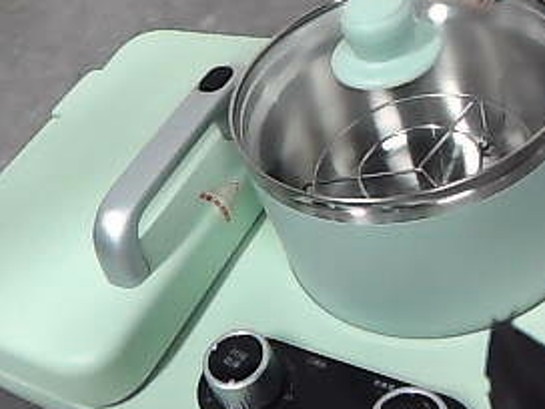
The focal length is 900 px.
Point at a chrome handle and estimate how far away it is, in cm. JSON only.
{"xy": [117, 243], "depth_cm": 43.8}
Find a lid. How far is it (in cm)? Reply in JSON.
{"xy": [405, 101], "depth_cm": 40.6}
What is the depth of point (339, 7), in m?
0.450
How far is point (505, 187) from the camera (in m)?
0.352
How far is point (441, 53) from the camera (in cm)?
41.0
